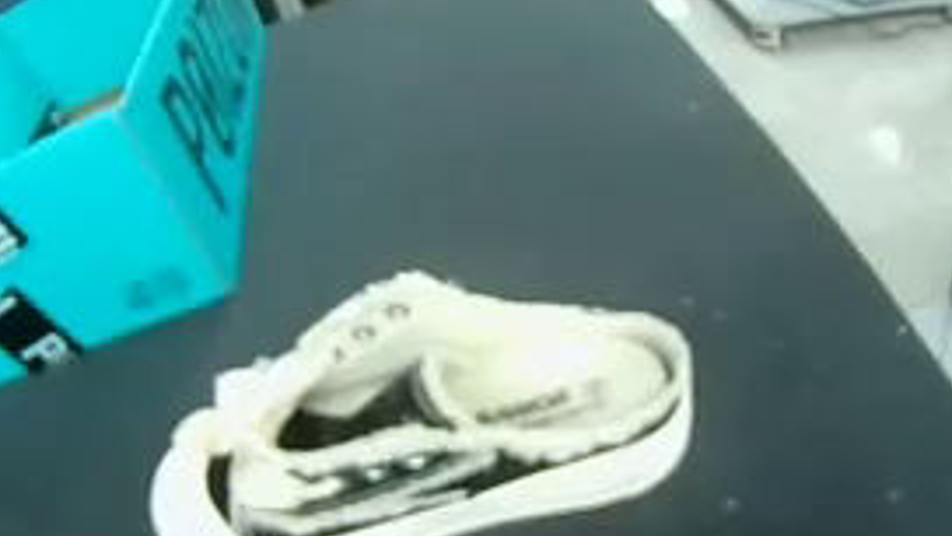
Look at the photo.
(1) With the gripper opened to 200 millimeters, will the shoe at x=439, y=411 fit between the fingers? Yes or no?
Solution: yes
